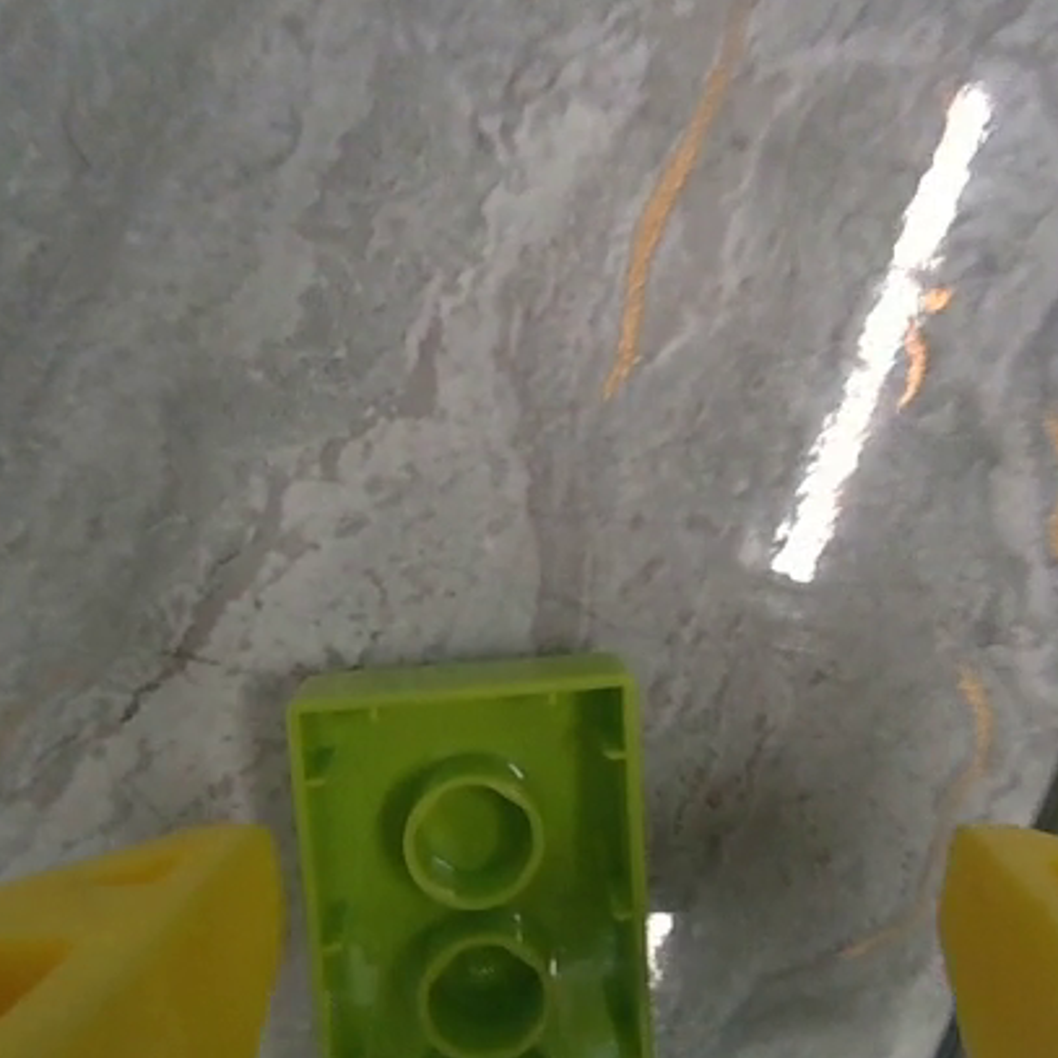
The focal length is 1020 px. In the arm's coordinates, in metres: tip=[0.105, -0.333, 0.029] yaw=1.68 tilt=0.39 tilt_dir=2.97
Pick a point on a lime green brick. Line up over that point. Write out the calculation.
Lime green brick: at (482, 890)
Spot straight below the gripper: (602, 853)
Gap right in the picture: about -0.012 m
Gap up in the picture: about -0.003 m
Picture right, in the arm's axes = (cos(yaw), sin(yaw)) = (cos(1.68), sin(1.68)) = (-0.109, 0.994)
Picture up, in the arm's axes = (-sin(yaw), cos(yaw)) = (-0.994, -0.109)
Move = gap right * picture right + gap up * picture up = -0.012 * (-0.109, 0.994) + (-0.003) * (-0.994, -0.109) = (0.004, -0.012) m
New position = tip + move = (0.105, -0.333) + (0.004, -0.012) = (0.109, -0.345) m
Distance to move = sqrt(0.004^2 + (-0.012)^2) = 0.013 m
Lined up before the move (within 0.02 m)? 0.013 < 0.02, so yes
